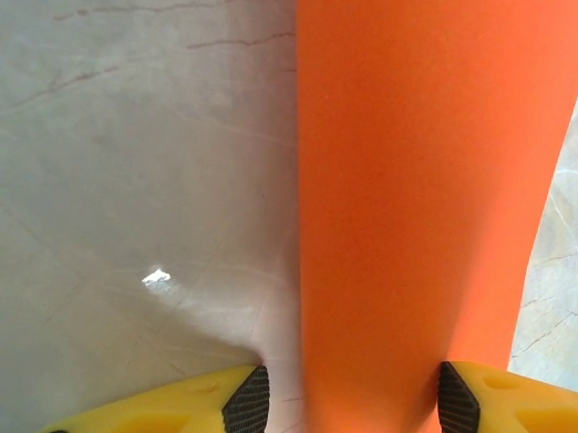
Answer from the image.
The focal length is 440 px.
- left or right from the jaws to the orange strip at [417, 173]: right
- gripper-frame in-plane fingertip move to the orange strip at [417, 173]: 0.5 inches to the right and 1.7 inches up
